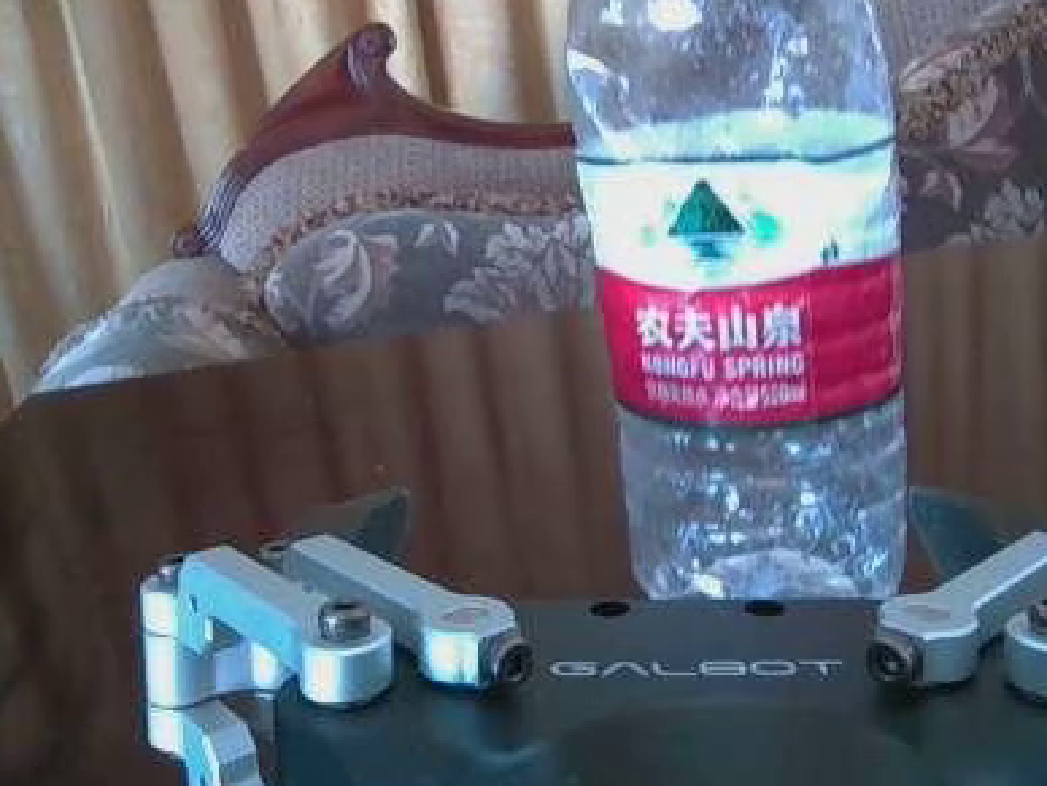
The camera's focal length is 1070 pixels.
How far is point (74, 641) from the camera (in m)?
0.293
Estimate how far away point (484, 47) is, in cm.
212.2
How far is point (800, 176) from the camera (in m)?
0.209
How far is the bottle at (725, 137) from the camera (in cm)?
22.0
